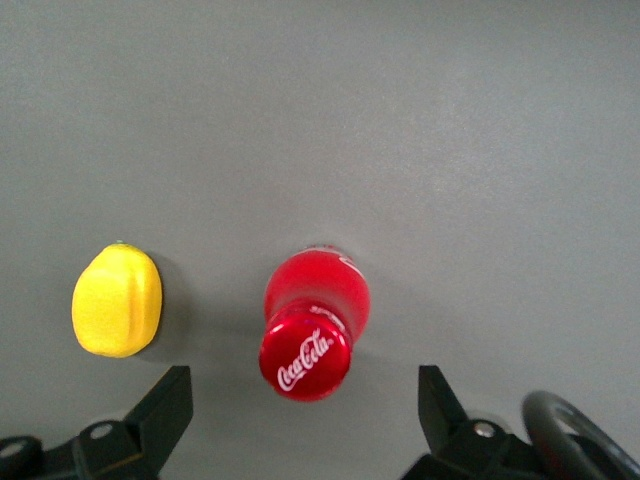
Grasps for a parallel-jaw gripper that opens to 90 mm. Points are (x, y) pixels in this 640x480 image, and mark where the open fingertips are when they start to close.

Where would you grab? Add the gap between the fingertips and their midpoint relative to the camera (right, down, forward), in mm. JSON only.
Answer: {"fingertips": [[75, 274], [185, 287]], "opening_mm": 80, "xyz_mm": [-140, 29, 275]}

